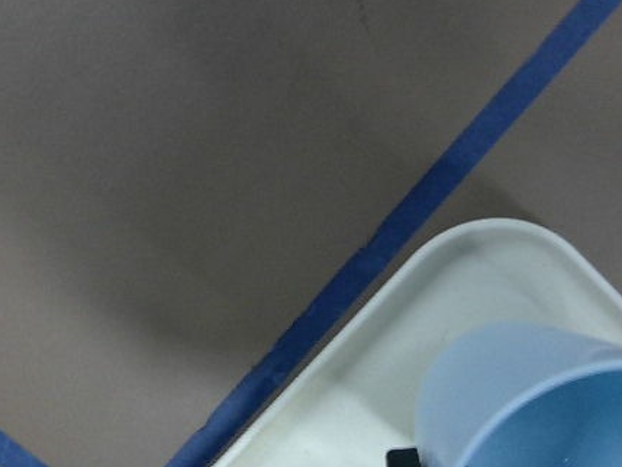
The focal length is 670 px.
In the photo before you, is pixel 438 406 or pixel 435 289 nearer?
pixel 438 406

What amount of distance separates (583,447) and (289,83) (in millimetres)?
153

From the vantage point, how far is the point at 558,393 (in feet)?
0.684

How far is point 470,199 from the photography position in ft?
0.739

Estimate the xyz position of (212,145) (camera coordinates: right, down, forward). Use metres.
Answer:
(-0.033, -0.029, 0.228)

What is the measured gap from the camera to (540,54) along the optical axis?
219mm

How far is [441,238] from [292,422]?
0.082 m

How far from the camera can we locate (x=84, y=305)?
234 millimetres

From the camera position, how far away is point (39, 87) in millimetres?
225

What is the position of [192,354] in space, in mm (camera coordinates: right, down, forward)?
(-41, 42, 236)

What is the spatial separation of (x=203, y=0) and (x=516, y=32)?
10.3 cm

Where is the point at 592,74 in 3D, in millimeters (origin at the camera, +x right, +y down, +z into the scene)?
(94, -53, 219)

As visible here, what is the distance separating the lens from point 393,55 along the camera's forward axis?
0.733ft

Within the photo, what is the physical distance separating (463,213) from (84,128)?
0.421 feet

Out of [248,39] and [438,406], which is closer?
[438,406]

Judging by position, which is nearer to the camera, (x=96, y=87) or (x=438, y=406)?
(x=438, y=406)

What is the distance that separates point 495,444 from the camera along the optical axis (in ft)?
0.709

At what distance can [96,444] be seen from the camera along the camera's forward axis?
23.9 cm

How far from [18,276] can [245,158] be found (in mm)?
85

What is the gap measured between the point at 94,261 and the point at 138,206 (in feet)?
0.078

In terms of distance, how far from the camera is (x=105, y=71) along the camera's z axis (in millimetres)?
225
